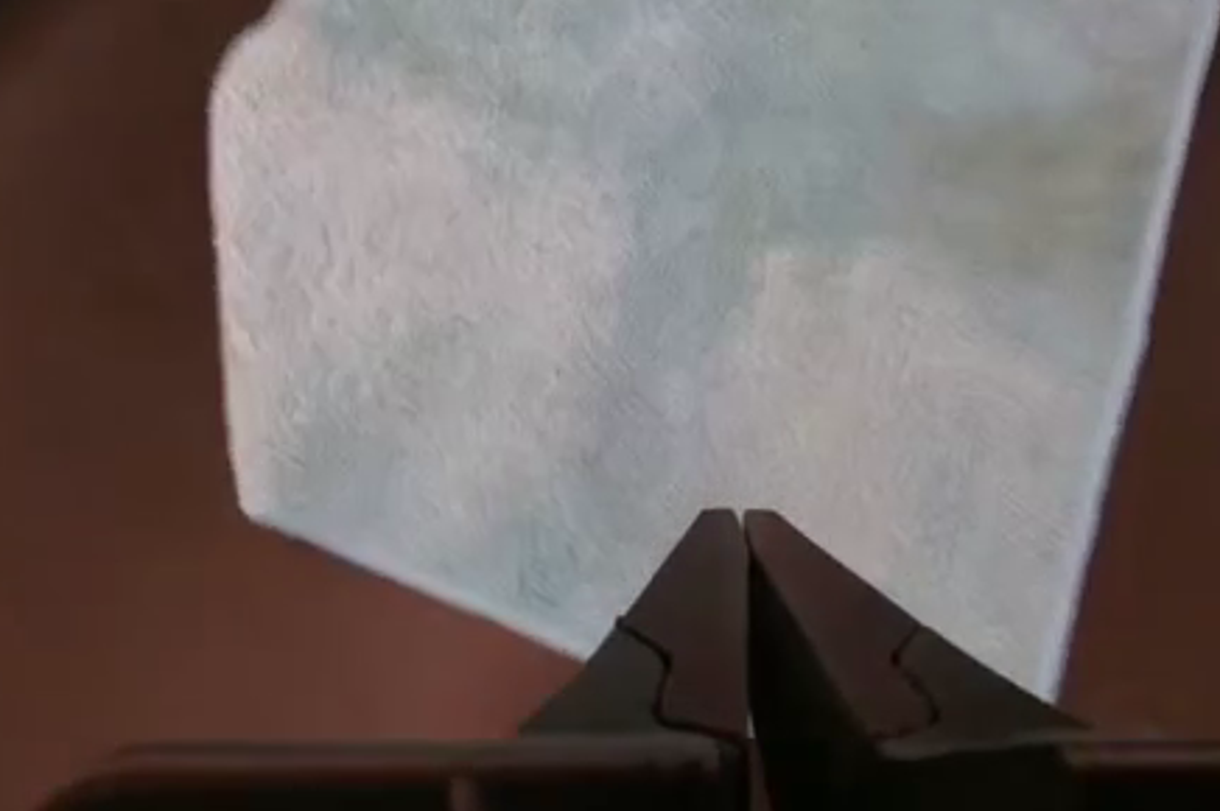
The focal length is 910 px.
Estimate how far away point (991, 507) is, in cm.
25.4
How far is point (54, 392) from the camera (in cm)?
25.7
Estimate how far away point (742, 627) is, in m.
0.075
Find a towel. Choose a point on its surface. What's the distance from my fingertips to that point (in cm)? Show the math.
Where the fingertips would meet: at (743, 558), depth ~ 11.0 cm
Towel: at (709, 253), depth ~ 27.7 cm
Forward = object depth - fingertip depth = 27.7 - 11.0 = 16.7 cm
Right of the fingertips ~ 0.5 cm
Down from the fingertips ~ -6.4 cm
Total distance = sqrt(forward**2 + right**2 + down**2) = sqrt(16.7**2 + 0.5**2 + (-6.4)**2) = 17.9 cm
